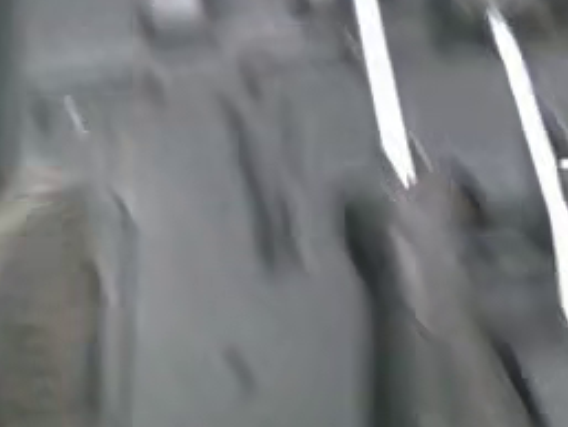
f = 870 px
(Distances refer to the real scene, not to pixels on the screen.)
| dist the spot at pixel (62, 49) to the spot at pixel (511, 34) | 10.1 cm |
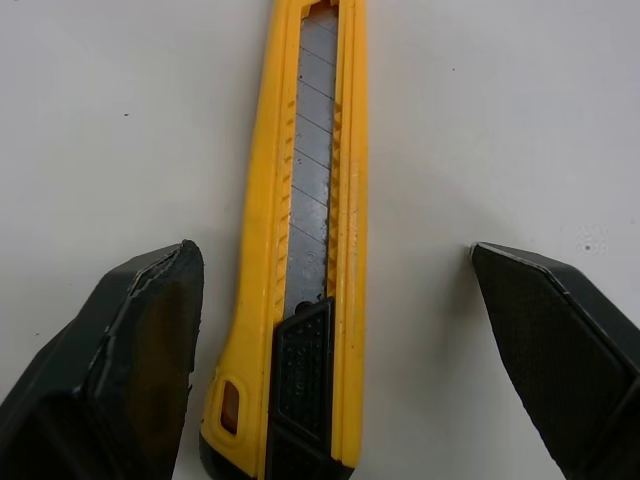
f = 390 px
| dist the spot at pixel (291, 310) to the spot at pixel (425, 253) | 3.8 cm |
